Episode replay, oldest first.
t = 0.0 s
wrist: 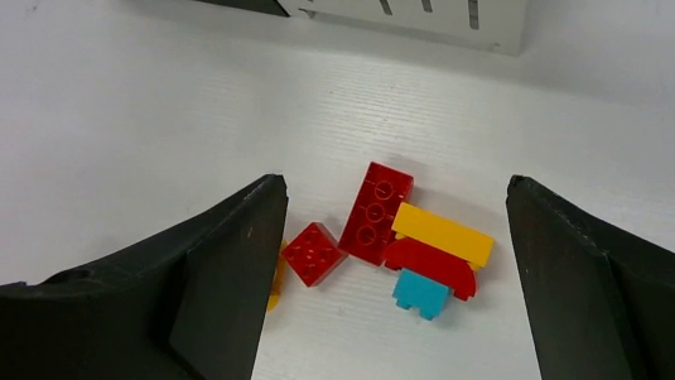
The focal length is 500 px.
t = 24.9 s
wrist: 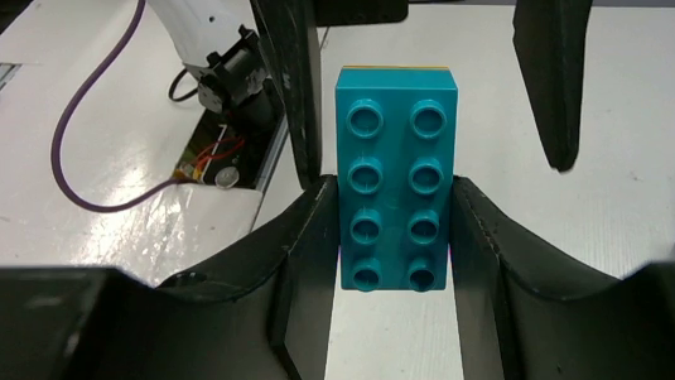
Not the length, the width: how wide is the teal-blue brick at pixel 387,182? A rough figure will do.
0.03m
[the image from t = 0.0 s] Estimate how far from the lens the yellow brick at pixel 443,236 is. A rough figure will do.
0.31m
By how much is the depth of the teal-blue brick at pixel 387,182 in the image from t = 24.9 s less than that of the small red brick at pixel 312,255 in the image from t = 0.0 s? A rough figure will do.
0.20m
